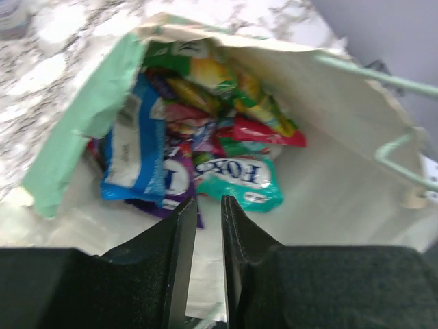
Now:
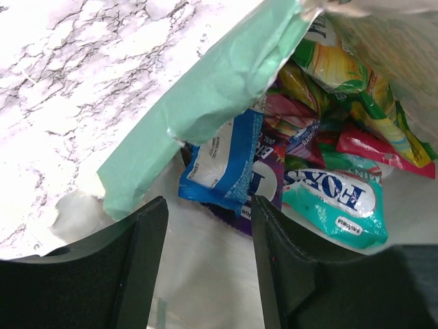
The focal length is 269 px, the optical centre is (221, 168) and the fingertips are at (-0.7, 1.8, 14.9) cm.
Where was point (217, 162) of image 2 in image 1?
[130, 164]
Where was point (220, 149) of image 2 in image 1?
[131, 153]
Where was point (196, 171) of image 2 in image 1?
[112, 175]
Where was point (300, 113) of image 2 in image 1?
[196, 115]
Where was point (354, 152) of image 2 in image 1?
[246, 138]
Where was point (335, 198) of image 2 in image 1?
[239, 178]
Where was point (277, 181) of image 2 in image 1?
[188, 173]
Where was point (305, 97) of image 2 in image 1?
[198, 103]
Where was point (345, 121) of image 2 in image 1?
[236, 116]
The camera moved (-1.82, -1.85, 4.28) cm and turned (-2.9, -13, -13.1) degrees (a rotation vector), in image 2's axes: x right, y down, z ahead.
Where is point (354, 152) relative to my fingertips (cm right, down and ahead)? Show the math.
In image 1: (246, 138)
Lens distortion: small
With the camera's turn undone = (246, 138) rotated by (2.9, 13, 13.1) degrees = (318, 136)
Parallax in x = 318 - 354 = -36 px
Pixels from centre = 318 - 221 = 97 px
Depth = (focal length * move right - pixels from centre * move ahead) / parallax = (269 * (-1.82) - 97 * 4.28) / (-36) = (-489.58 - 415.16) / (-36) = -904.74 / (-36) = 25.1 cm
Right of the camera = (x - centre x) * depth / focal length = (354 - 221) * 25.1 / 269 = 12.4 cm
Down from the camera = (y - centre y) * depth / focal length = (152 - 168) * 25.1 / 269 = -1.5 cm
From the fingertips = (right, down, depth) - fingertips = (12.4, -1.5, 25.1) - (-0.7, 1.8, 14.9) = (13.1, -3.3, 10.2) cm
Would closing now pinch that exact spot? no
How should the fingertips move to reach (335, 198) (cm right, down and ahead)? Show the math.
In image 1: (239, 178)
Lens distortion: small
With the camera's turn undone = (239, 178) rotated by (2.9, 13, 13.1) degrees = (300, 176)
Parallax in x = 300 - 335 = -35 px
Pixels from centre = 300 - 221 = 79 px
Depth = (focal length * move right - pixels from centre * move ahead) / parallax = (269 * (-1.82) - 79 * 4.28) / (-35) = (-489.58 - 338.12) / (-35) = -827.7 / (-35) = 23.6 cm
Right of the camera = (x - centre x) * depth / focal length = (335 - 221) * 23.6 / 269 = 10.0 cm
Down from the camera = (y - centre y) * depth / focal length = (198 - 168) * 23.6 / 269 = 2.6 cm
From the fingertips = (right, down, depth) - fingertips = (10.0, 2.6, 23.6) - (-0.7, 1.8, 14.9) = (10.7, 0.8, 8.7) cm
Would closing now pinch that exact spot? no
